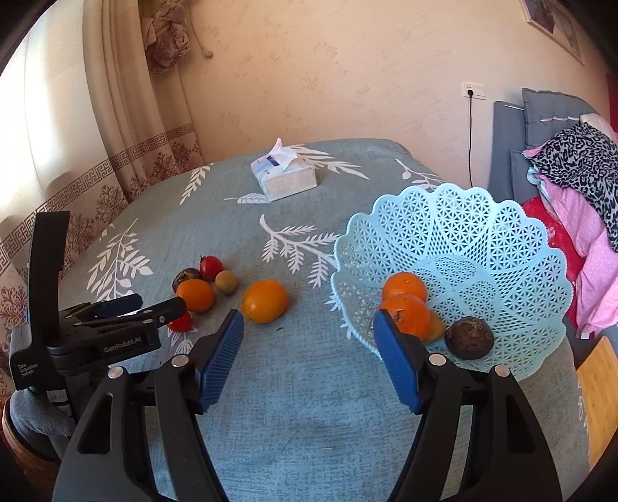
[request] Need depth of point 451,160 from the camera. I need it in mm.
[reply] 1124mm
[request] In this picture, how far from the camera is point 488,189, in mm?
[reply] 1186mm
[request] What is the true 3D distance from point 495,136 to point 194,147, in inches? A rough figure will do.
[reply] 68in
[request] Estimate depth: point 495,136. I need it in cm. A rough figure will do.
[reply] 96cm
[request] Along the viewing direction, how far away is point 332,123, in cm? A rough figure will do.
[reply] 104cm
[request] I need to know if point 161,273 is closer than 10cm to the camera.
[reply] No
